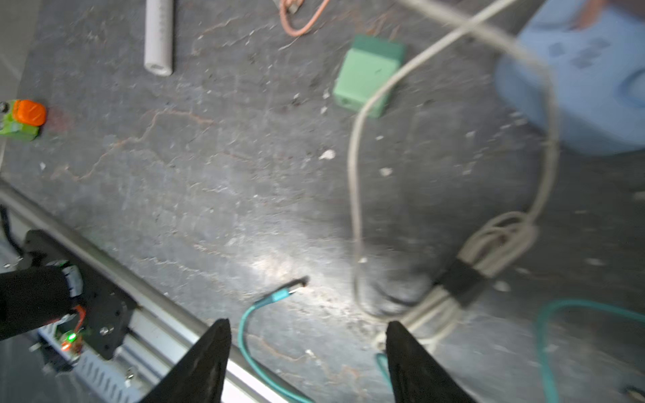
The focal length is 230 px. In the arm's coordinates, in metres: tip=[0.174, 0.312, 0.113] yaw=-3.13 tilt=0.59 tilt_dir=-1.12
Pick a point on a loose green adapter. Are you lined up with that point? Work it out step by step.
Loose green adapter: pixel (366, 77)
Going straight down, the gripper lands at: (344, 274)
Offset right in the image ≈ 0.020 m
Offset up in the image ≈ 0.142 m
Image right, in the arm's axes = (cos(yaw), sin(yaw)) = (cos(-3.13), sin(-3.13)) = (-1.000, -0.012)
Image up, in the arm's axes = (-sin(yaw), cos(yaw)) = (0.012, -1.000)
Move = offset right × image right + offset up × image up = 0.020 × (-1.000, -0.012) + 0.142 × (0.012, -1.000) = (-0.018, -0.142) m
New position = tip + move = (0.174, 0.312) + (-0.018, -0.142) = (0.156, 0.170) m
Length of the move = √((-0.018)² + (-0.142)²) = 0.143 m
Lined up (within 0.02 m)? 0.143 ≥ 0.02, so no
